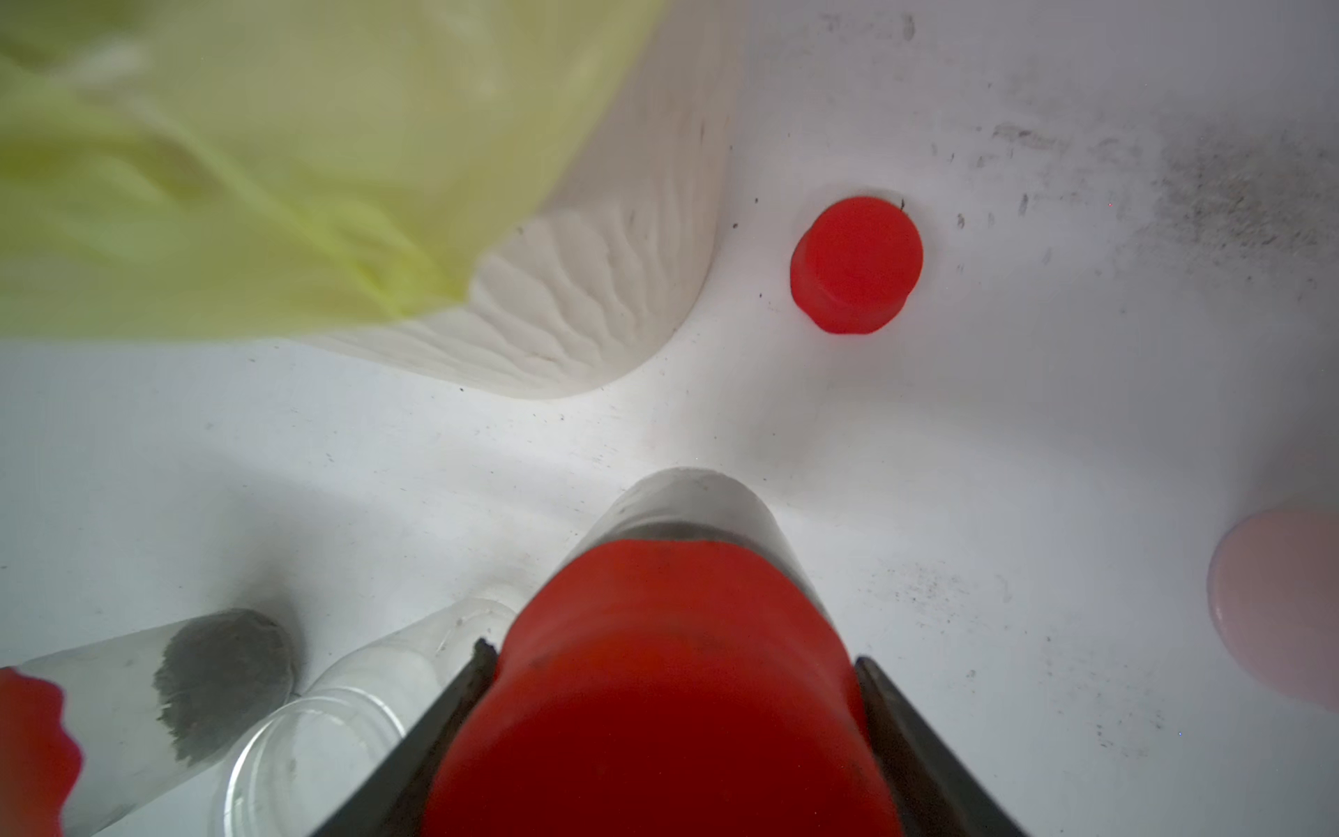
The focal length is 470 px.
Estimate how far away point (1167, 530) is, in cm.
26.1
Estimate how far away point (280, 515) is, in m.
0.295
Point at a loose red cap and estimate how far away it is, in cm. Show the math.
Position in the image: (856, 264)
Endpoints: (804, 233), (908, 296)
Apparent size = sqrt((908 - 804)^2 + (296 - 233)^2) = 122 px
Real size ≈ 6.6 cm
Distance = focal length * real size / apparent size = 470 * 6.6 / 122 = 25.4 cm
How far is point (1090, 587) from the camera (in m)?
0.260
